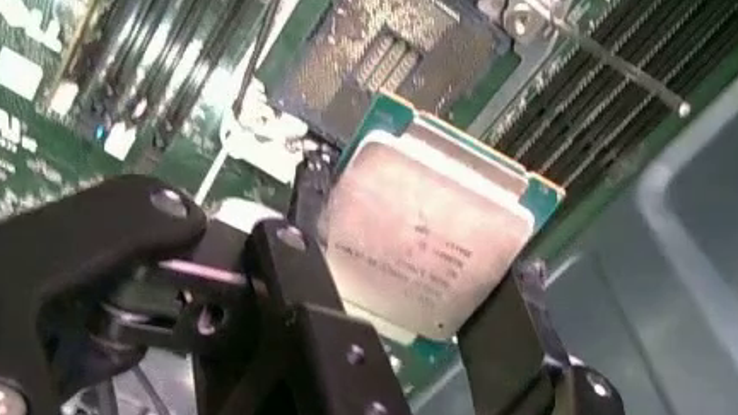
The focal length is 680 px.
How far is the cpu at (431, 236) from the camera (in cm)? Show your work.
True size ≈ 4.3 cm
Edge pixels: (336, 182), (502, 277)
Size in the image = √((502 − 336)² + (277 − 182)²) = 191 px
Distance from the camera = focal length × true size ÷ size in the image = 680 × 4.3 ÷ 191 = 15.3 cm
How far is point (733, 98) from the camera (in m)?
0.211
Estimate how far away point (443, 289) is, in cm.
15.3
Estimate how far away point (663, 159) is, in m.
0.224
